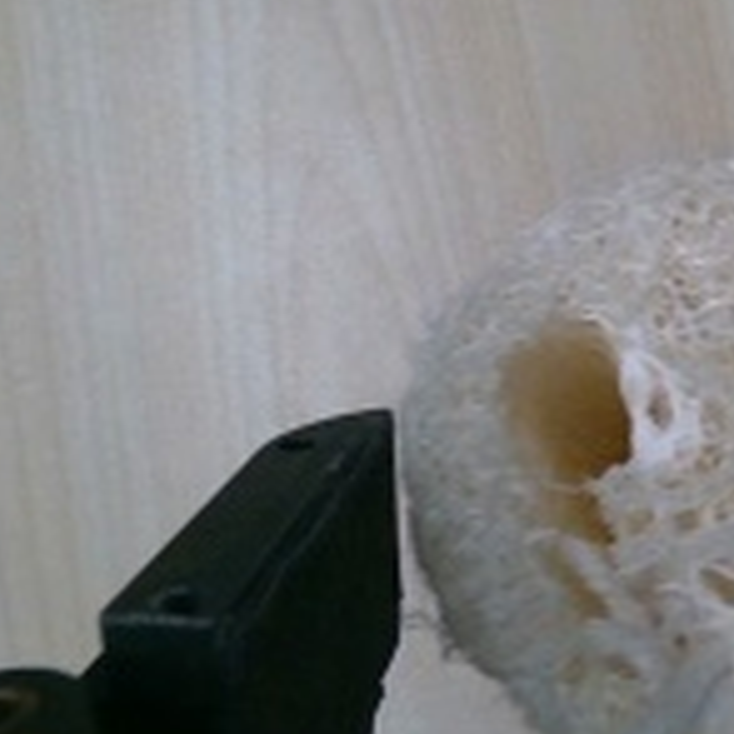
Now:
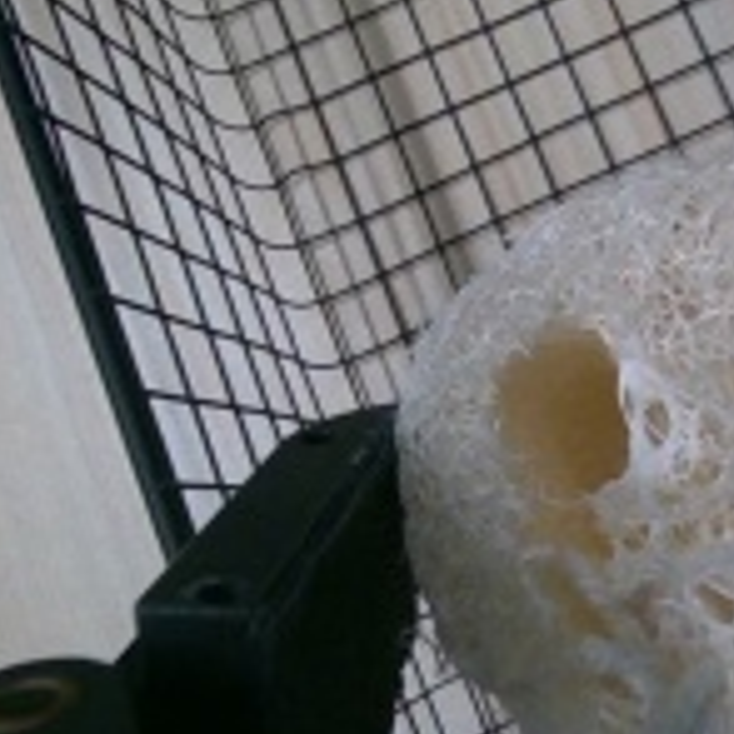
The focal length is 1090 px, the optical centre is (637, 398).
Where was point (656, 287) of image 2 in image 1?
moved
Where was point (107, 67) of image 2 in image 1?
out of view
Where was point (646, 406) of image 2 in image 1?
moved
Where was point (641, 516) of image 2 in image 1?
moved
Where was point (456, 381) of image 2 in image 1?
moved
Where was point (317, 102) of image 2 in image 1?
out of view
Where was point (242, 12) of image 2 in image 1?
out of view
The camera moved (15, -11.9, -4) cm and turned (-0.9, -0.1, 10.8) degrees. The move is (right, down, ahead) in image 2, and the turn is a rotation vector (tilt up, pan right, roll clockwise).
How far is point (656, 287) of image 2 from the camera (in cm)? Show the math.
In image 1: it moved, so can't triangulate
Estimated depth: about 8.4 cm
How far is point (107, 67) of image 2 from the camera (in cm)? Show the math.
In image 1: out of view, so can't triangulate
Estimated depth: about 22.7 cm
